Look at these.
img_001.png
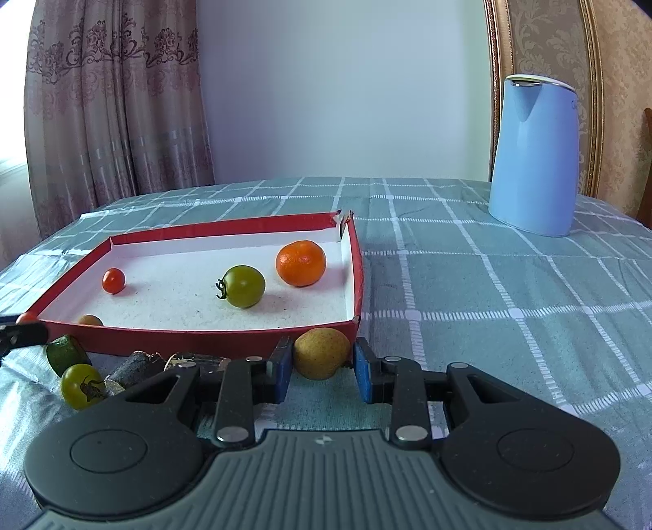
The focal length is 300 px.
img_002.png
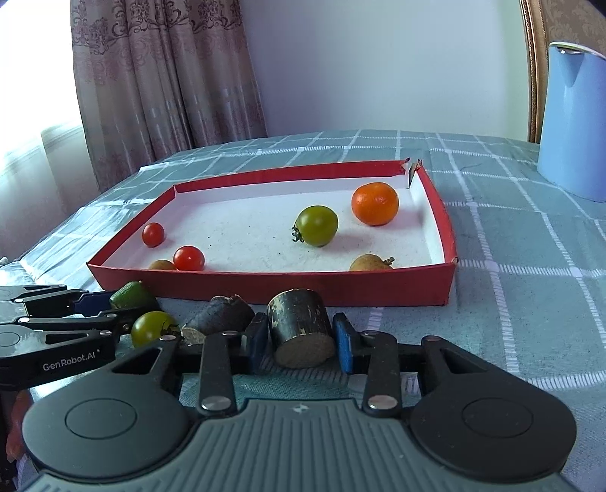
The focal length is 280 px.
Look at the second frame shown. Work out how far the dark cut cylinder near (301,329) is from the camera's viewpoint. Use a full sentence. The z-distance from the camera to the dark cut cylinder near (301,329) is 0.121 meters.
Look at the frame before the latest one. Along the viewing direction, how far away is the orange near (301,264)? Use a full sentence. The camera is separated from the orange near (301,264) by 0.258 meters.
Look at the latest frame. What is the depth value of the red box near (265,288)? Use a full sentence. The distance between the lens and the red box near (265,288) is 0.180 meters.
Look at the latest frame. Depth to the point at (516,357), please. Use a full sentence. The z-distance from the camera to the point at (516,357) is 0.121 meters.
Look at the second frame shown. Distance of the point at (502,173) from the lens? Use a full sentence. The photo places the point at (502,173) at a depth of 0.324 meters.
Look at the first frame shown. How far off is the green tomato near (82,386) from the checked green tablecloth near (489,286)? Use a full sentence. The real-world distance between the checked green tablecloth near (489,286) and the green tomato near (82,386) is approximately 0.332 meters.
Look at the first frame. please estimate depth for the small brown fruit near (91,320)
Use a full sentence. The distance from the camera to the small brown fruit near (91,320) is 0.196 meters.
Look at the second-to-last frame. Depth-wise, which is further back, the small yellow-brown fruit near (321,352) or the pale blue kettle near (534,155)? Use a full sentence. From the camera's viewpoint, the farther of the small yellow-brown fruit near (321,352) and the pale blue kettle near (534,155) is the pale blue kettle.
